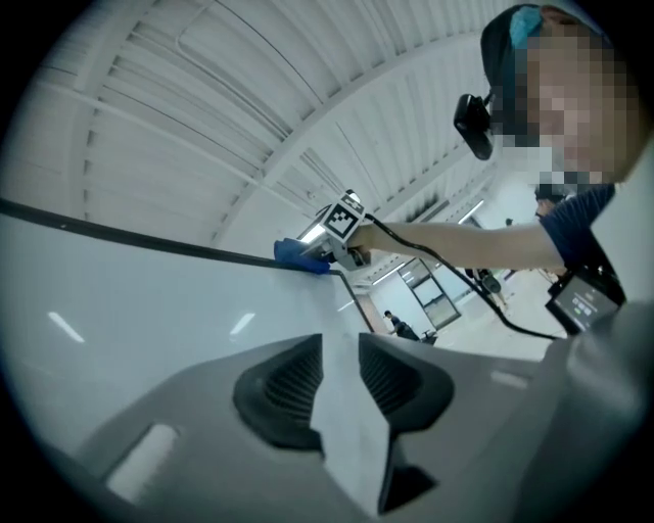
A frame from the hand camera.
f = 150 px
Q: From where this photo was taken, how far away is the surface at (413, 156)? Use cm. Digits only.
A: 159.6
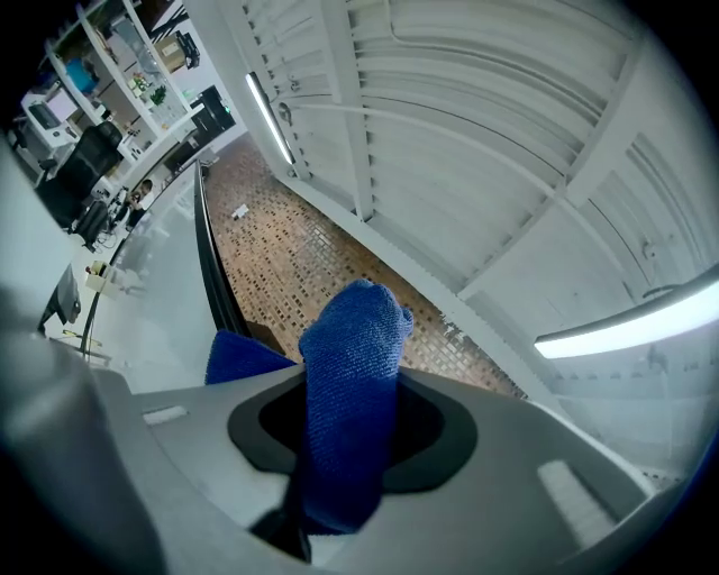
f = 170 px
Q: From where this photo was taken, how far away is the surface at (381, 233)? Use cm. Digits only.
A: 193.5
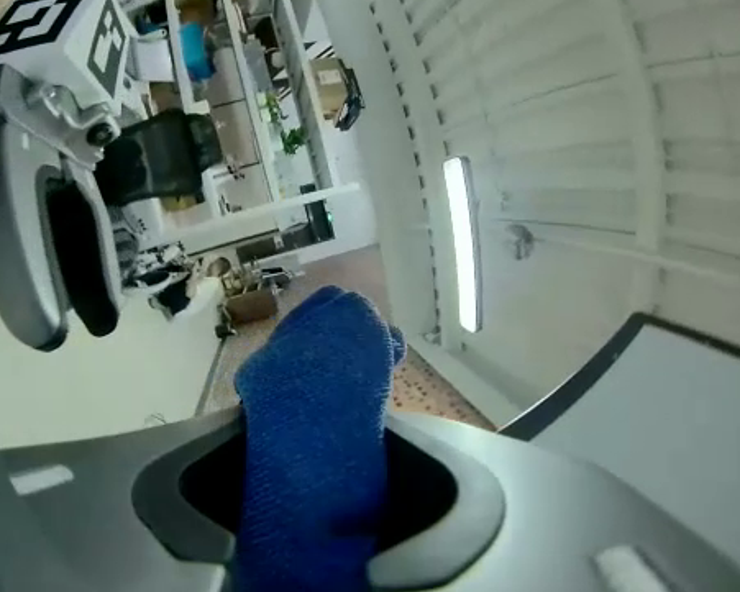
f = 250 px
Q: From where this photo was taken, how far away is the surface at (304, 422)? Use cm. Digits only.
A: 7.4
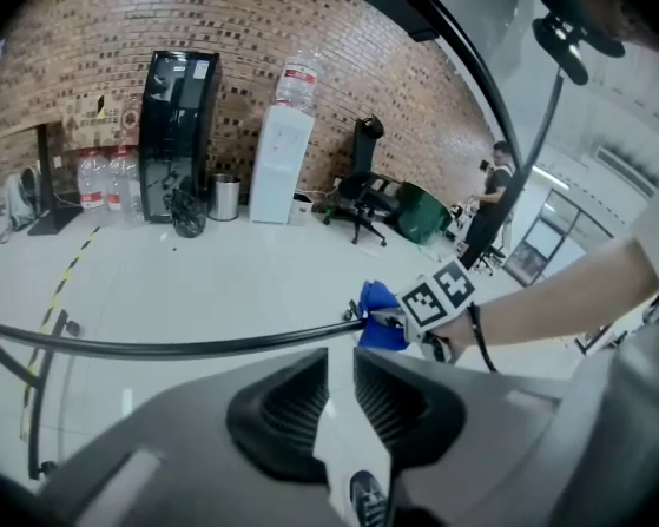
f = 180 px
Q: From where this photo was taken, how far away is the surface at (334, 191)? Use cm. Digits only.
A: 179.3
